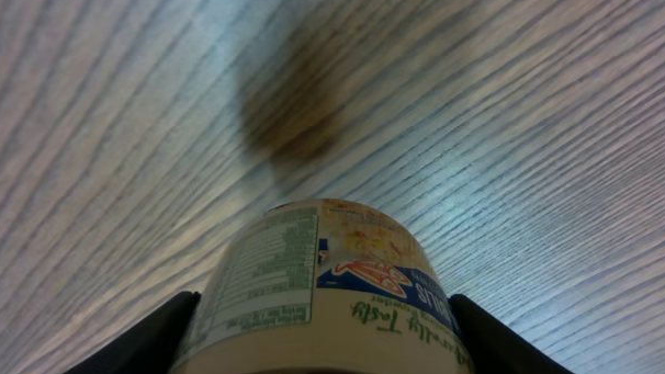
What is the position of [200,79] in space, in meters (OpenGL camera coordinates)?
(-0.053, 0.043, -0.140)

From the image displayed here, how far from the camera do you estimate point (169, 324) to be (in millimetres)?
75

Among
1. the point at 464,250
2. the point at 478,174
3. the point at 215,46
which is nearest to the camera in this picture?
the point at 215,46

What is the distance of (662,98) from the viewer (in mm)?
148

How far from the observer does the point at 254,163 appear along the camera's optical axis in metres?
0.158

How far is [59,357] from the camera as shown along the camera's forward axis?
216 mm

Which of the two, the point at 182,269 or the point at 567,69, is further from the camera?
the point at 182,269

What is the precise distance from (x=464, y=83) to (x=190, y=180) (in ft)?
0.413

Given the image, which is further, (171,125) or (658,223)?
(658,223)

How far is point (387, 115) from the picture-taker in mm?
149

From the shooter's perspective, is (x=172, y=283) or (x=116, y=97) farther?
(x=172, y=283)

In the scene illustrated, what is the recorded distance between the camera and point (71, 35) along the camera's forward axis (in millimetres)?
132

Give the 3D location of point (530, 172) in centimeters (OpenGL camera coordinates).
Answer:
(9.0, 0.7, -16.3)

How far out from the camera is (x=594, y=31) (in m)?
0.135

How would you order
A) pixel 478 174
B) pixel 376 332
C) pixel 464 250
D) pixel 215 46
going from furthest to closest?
pixel 464 250
pixel 478 174
pixel 215 46
pixel 376 332

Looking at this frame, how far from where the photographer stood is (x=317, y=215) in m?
0.089

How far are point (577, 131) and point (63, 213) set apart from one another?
0.786ft

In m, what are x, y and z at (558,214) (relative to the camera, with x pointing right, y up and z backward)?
(0.110, -0.013, -0.174)

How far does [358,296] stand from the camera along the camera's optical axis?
0.067m

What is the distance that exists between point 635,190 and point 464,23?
0.388 feet

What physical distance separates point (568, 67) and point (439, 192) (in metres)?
0.072

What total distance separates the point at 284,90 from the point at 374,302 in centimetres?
10.1

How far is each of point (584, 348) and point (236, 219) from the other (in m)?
0.223
